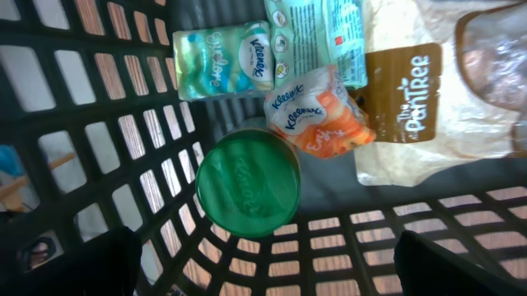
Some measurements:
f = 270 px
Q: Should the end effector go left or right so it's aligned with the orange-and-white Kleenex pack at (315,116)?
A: Right
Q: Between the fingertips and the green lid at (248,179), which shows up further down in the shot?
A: The fingertips
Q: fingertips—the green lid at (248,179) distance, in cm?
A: About 7.3 cm
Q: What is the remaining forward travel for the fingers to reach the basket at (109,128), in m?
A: About 0.061 m
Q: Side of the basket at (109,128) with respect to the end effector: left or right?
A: Left
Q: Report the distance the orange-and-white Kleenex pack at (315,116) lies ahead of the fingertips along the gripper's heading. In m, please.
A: About 0.094 m
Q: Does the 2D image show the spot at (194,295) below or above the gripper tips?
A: Below
